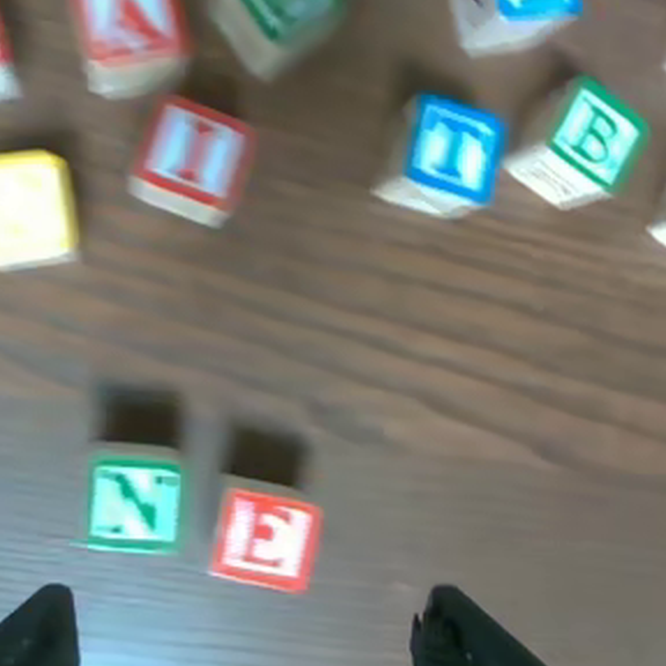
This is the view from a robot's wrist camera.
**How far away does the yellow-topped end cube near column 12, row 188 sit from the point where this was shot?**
22.8 centimeters

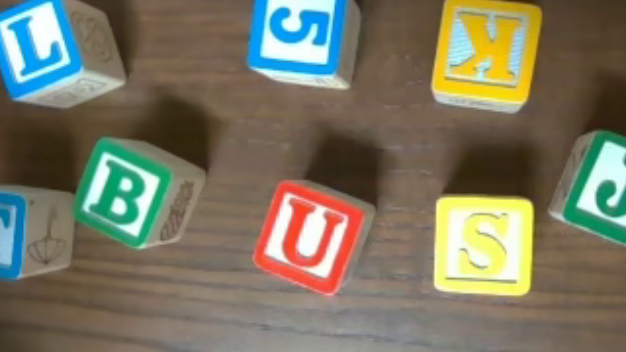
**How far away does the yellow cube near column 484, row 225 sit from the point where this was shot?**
19.8 centimeters

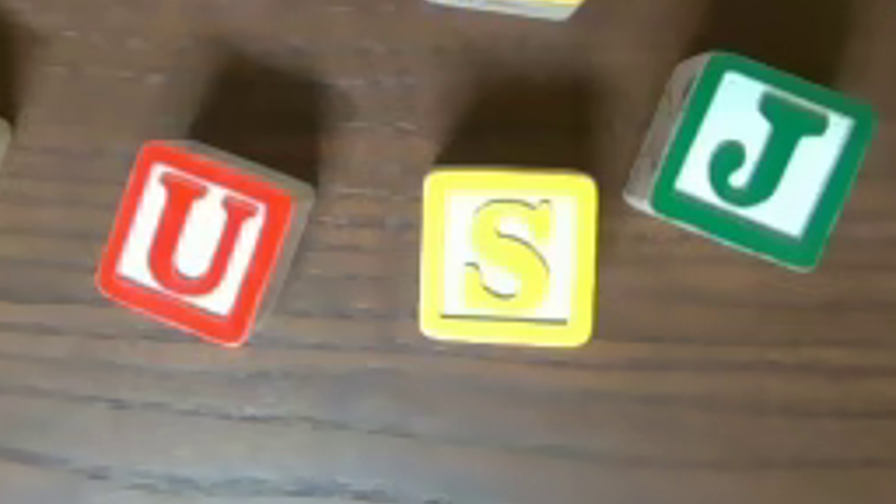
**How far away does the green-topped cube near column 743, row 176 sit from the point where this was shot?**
19.1 centimeters

